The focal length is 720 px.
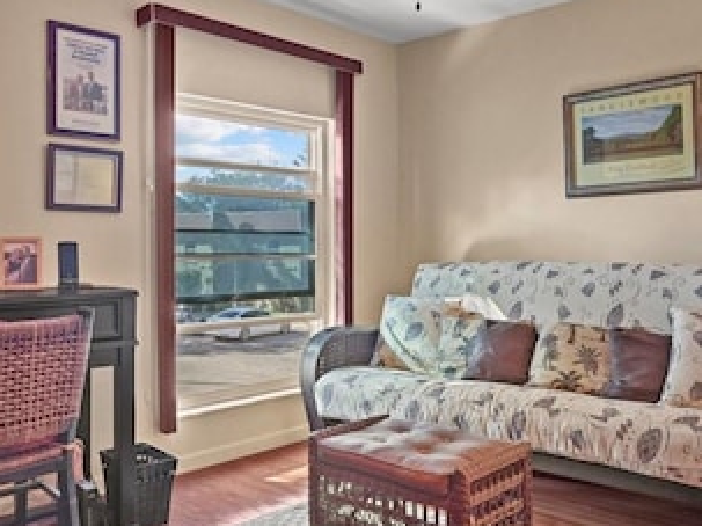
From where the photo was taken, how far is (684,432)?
2.48 meters

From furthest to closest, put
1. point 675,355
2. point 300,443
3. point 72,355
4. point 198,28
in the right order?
point 300,443 → point 198,28 → point 675,355 → point 72,355

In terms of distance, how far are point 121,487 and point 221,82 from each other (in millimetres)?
2026

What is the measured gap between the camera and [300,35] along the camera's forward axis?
4065mm

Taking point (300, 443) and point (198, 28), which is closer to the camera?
point (198, 28)

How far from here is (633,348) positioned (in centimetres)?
299

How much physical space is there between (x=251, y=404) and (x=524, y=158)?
205 centimetres

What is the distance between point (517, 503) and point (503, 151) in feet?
7.73

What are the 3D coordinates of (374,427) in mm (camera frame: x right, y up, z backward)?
(82, -603, -2677)

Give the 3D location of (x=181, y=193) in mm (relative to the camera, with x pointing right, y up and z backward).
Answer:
(-838, 345, -3552)

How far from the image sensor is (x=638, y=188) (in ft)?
12.1

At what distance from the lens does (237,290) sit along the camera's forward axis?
3839 mm

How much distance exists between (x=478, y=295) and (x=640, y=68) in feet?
4.63

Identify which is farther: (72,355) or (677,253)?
(677,253)

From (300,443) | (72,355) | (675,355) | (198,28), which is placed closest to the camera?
(72,355)

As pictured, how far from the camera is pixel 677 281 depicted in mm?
3300

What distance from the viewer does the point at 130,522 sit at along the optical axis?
2674 millimetres

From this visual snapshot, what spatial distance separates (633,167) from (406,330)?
1.42 meters

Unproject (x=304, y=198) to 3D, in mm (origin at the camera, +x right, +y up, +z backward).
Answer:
(-273, 379, -4199)

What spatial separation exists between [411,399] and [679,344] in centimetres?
110

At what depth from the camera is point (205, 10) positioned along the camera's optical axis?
11.7 feet

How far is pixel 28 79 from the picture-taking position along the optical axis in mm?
2937

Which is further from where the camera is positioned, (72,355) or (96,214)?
(96,214)
